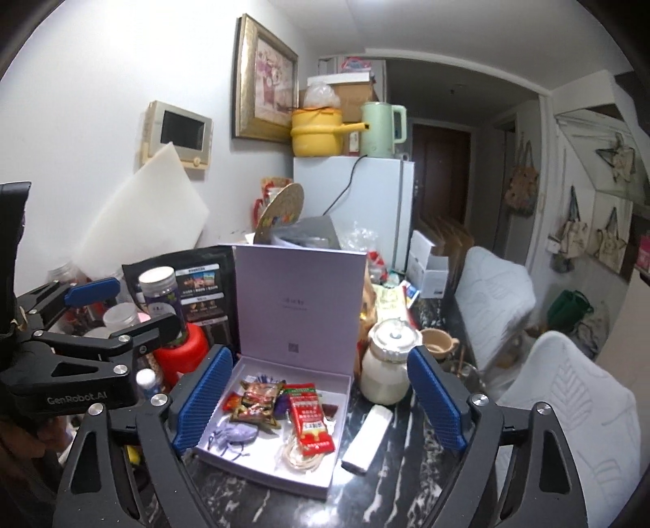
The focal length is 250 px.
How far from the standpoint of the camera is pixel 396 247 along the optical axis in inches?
40.04

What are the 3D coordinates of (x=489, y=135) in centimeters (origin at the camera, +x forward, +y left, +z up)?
(231.1, -222.0, 185.4)

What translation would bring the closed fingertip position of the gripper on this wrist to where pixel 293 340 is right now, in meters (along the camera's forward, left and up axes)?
(0.301, 0.046, -0.075)

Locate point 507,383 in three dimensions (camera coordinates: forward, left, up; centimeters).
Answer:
(113.9, -117.7, -66.6)

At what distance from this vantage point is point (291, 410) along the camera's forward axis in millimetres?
363

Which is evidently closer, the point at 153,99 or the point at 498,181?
the point at 153,99

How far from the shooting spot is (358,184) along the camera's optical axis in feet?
3.132

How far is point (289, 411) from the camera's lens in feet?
1.225

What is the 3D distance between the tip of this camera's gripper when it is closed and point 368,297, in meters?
0.267

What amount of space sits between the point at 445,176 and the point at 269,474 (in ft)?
12.752

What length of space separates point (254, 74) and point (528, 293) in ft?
3.350

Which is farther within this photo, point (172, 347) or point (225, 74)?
point (225, 74)

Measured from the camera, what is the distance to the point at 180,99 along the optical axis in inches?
17.45

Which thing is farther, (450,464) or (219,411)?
(219,411)

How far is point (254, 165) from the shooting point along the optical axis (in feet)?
2.786

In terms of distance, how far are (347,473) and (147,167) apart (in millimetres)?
681

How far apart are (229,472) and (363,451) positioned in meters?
0.214

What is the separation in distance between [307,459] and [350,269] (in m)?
0.302

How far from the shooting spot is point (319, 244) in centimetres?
62.5

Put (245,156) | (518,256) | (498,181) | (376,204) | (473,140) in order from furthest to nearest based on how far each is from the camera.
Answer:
(473,140) → (498,181) → (518,256) → (376,204) → (245,156)

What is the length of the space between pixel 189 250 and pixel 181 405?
39.3 cm

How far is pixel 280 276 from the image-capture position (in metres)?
0.405

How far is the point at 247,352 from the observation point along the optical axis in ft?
1.515

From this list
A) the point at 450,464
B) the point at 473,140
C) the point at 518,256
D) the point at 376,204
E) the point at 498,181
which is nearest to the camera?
the point at 450,464

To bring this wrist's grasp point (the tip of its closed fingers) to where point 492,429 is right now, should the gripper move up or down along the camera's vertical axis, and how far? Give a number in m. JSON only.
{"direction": "down", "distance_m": 0.017}

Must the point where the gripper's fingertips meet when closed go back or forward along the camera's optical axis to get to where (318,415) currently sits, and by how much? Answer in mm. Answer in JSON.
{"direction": "forward", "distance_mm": 238}

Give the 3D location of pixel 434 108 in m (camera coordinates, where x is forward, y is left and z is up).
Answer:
(2.301, -1.391, 2.046)
